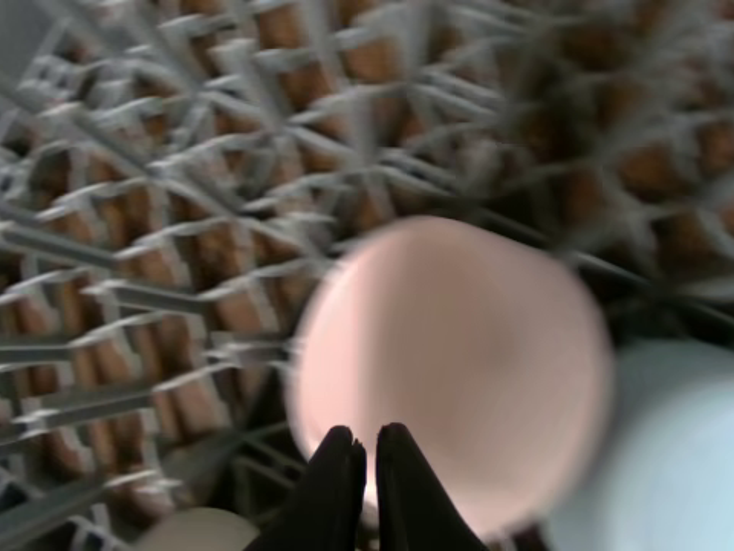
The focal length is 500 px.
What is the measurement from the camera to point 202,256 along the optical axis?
0.27 meters

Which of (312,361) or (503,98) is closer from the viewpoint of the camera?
(312,361)

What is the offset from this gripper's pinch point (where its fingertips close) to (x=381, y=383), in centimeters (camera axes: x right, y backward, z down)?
(0.7, -7.3, 0.2)

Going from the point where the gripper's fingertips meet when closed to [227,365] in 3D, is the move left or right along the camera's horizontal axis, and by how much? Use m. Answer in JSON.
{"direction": "left", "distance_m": 0.068}

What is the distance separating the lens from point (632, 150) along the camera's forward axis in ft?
0.83

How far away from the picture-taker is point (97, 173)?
270 mm

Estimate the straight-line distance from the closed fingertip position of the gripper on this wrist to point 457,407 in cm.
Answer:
7.6

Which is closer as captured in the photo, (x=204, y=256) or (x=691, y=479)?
(x=691, y=479)

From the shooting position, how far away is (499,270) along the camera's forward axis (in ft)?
0.55

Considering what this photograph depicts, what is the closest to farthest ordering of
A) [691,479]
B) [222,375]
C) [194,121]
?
[691,479]
[222,375]
[194,121]

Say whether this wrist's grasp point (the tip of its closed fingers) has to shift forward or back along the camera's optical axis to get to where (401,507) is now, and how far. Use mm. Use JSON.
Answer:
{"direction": "back", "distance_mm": 32}

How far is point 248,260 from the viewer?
0.26m

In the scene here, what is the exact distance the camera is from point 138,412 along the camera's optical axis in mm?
247

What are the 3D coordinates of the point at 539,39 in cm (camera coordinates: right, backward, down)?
(9.1, -26.4, -12.6)

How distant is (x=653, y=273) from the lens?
244mm

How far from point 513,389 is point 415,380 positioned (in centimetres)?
3.2

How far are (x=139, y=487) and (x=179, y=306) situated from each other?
0.299 feet

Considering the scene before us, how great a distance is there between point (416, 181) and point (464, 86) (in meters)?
0.06

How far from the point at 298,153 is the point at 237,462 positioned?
0.16 meters

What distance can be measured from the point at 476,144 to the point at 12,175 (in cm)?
25.5

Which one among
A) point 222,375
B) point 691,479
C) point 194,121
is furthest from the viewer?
point 194,121

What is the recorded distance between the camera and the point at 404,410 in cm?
16.6

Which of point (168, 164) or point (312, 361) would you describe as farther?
point (168, 164)

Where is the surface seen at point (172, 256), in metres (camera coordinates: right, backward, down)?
(-0.102, -0.258, -0.010)

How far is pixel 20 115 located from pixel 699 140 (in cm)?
36.3

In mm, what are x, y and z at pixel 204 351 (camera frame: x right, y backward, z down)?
(-82, -248, 38)

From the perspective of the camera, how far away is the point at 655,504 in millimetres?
156
